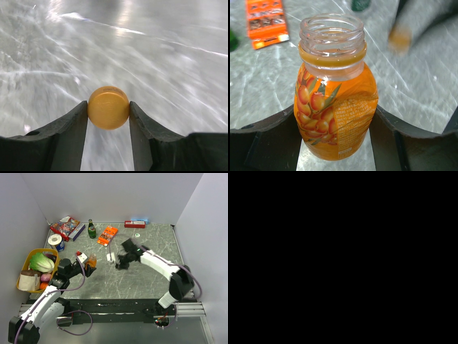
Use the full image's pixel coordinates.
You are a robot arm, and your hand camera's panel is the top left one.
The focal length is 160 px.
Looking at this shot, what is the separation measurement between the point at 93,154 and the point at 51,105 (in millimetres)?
107

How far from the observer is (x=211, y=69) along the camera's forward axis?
0.832 ft

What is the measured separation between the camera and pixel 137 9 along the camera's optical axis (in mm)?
217

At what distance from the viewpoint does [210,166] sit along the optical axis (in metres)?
0.03

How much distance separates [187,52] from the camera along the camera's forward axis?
0.24 meters

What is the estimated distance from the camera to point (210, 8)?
23.0cm

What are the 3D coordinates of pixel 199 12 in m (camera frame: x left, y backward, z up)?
(-0.126, -0.230, 0.107)

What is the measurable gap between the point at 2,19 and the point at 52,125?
18.8 cm

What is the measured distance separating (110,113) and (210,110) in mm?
216

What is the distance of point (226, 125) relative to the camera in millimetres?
284

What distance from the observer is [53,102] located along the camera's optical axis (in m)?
0.23

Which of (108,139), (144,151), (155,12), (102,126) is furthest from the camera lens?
(108,139)

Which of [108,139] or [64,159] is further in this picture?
[108,139]

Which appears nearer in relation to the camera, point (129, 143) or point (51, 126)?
point (51, 126)

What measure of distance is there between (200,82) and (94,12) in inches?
7.81

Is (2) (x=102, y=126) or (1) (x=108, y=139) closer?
(2) (x=102, y=126)

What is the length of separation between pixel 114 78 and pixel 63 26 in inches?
3.97

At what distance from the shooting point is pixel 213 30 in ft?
0.78

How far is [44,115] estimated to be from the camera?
235 millimetres

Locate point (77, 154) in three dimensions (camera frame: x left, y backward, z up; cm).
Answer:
(2.5, -10.8, -4.8)

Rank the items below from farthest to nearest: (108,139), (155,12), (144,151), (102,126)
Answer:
(108,139)
(155,12)
(102,126)
(144,151)

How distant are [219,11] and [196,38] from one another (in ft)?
0.17

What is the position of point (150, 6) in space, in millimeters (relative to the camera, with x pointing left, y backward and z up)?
(-52, -219, 110)
